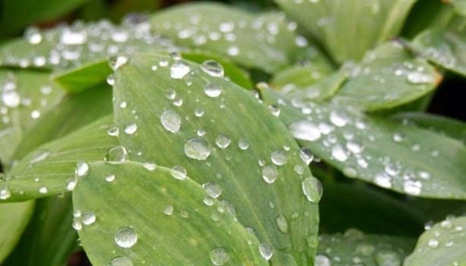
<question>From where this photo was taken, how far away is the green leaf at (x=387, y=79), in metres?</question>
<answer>Roughly 0.25 m</answer>
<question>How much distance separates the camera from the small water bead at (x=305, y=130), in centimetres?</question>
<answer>Roughly 22 cm</answer>
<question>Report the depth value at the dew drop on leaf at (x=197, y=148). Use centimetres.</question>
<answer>Roughly 20 cm</answer>
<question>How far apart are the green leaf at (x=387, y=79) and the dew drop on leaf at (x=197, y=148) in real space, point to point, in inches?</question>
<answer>Roughly 3 in</answer>
